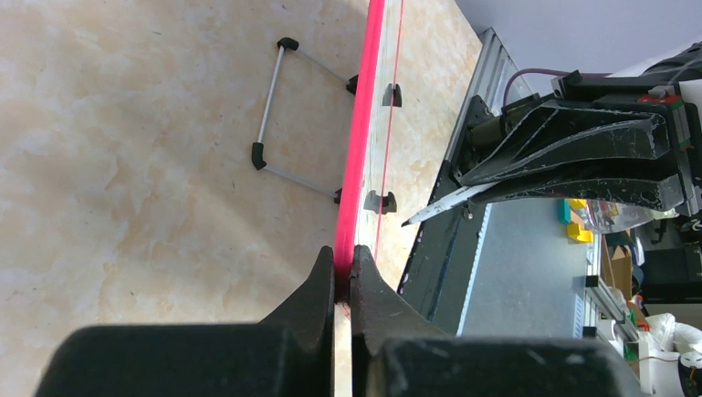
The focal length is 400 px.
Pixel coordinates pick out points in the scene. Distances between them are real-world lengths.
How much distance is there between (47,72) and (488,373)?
35.0 centimetres

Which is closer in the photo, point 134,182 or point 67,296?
point 67,296

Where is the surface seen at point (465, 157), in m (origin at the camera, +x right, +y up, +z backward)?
(0.180, 0.065, -0.627)

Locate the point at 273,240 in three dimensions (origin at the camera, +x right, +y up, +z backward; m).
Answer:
(-0.073, -0.040, -0.372)

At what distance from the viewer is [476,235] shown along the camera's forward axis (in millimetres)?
607

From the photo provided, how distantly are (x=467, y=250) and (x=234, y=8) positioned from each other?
17.20 inches

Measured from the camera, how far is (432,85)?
621mm

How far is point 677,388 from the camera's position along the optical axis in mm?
839

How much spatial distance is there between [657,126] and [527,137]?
0.302 ft

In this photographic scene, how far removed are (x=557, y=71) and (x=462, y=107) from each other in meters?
0.28

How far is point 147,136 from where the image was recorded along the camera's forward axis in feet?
1.03

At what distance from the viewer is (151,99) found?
0.32 metres

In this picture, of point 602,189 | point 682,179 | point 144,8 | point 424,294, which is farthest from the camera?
point 424,294

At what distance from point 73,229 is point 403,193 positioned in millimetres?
363

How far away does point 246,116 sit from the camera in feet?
1.25

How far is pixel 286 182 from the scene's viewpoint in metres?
0.40

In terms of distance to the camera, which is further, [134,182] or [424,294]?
[424,294]

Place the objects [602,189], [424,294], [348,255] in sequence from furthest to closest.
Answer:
[424,294] > [602,189] > [348,255]

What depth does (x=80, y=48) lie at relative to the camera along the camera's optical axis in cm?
29.4

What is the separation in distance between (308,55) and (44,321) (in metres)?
0.35

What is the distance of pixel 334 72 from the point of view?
47.3cm

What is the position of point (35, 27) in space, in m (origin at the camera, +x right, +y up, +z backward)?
(-0.225, 0.122, -0.277)

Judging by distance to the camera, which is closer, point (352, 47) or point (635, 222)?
point (352, 47)
